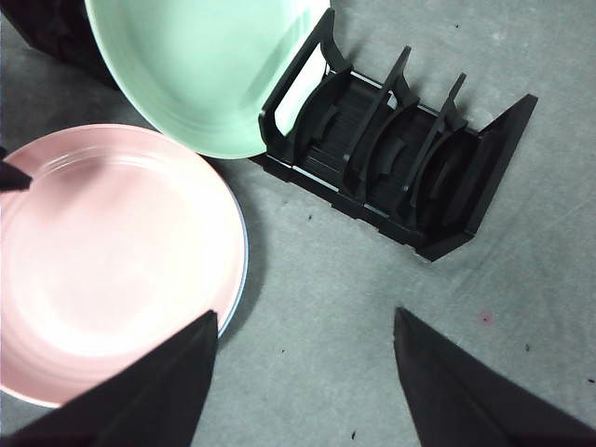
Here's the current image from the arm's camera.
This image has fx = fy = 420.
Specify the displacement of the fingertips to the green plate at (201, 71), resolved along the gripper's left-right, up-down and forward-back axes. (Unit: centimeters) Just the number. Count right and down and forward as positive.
[-7.6, -6.4, 22.2]

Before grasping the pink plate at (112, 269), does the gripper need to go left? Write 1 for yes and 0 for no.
1

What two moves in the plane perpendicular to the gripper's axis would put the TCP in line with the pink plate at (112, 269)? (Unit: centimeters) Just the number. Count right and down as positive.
[-14.8, 7.8]

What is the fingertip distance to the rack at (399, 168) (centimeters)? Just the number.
24.9

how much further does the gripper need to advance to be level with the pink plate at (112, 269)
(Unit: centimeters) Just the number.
18.3

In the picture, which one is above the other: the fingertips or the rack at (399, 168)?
the rack at (399, 168)

